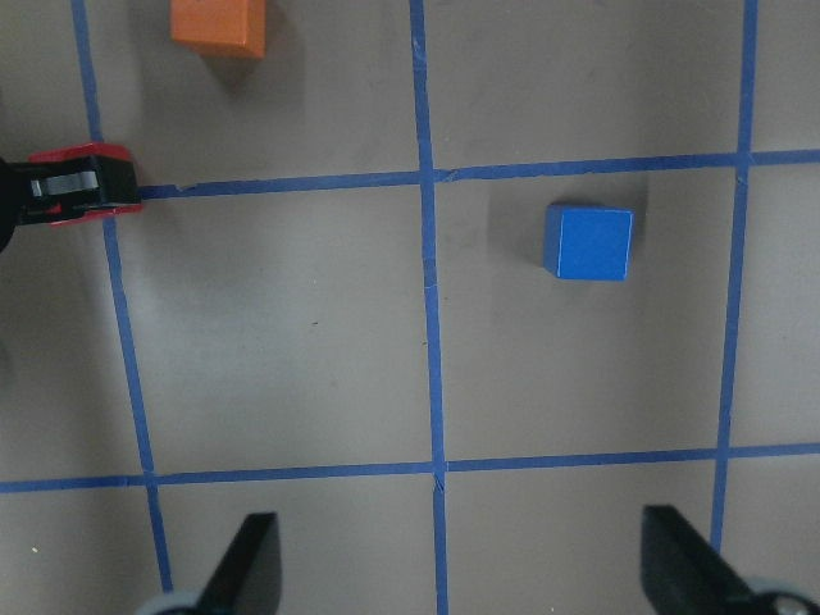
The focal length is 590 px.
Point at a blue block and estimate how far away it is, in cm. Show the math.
Pixel: (587, 237)
Edge pixels: (585, 279), (590, 207)
Size in the image = √((590 - 585)² + (279 - 207)²) = 72 px
Actual size ≈ 4.9 cm
Distance from the camera = focal length · actual size / size in the image = 590 · 4.9 / 72 = 40.2 cm
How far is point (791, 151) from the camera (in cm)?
44.3
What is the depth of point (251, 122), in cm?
44.0
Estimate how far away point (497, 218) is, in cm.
45.5
